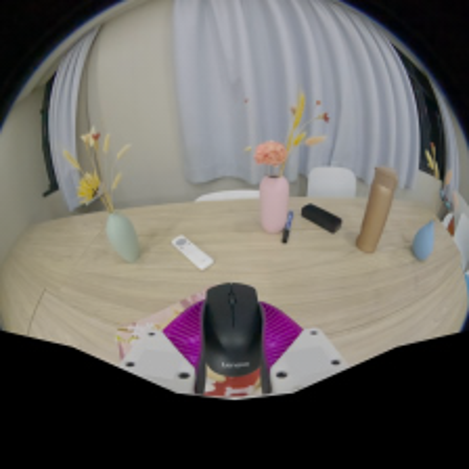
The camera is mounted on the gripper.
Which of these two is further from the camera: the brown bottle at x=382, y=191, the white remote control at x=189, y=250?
The white remote control
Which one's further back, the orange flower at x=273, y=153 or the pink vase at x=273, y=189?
The pink vase
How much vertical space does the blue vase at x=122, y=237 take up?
13.0cm
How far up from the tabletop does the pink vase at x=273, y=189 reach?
14.5cm
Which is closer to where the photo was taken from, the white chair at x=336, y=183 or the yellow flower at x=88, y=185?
The yellow flower
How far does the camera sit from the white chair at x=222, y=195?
73.0cm
